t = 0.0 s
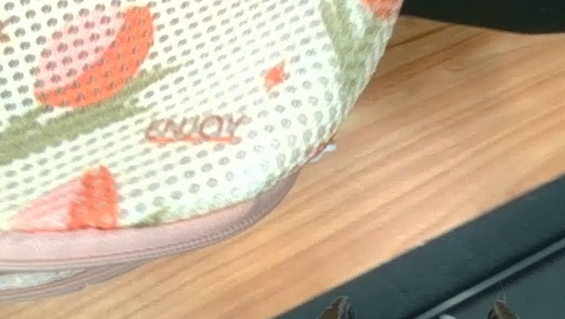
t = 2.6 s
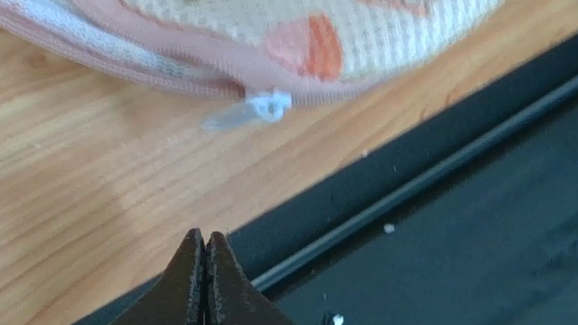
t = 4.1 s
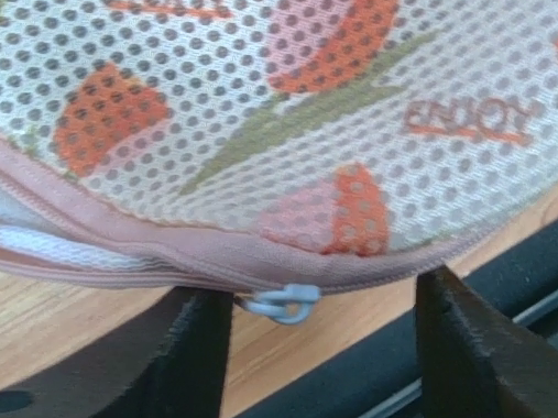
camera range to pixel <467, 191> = 5 in.
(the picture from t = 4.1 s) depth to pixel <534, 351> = 4 in.
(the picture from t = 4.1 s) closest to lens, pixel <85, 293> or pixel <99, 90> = Pixel <99, 90>.
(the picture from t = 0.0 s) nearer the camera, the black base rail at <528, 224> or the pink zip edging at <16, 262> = The pink zip edging.
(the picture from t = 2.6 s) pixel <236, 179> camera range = 8 in.
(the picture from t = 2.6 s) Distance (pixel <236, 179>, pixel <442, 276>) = 3 in.
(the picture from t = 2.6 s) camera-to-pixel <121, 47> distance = 6 in.
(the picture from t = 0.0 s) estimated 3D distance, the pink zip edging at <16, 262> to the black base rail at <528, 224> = 7 in.
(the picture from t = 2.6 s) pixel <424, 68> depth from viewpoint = 9 in.
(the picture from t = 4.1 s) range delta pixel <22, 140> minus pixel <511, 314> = -3 in.
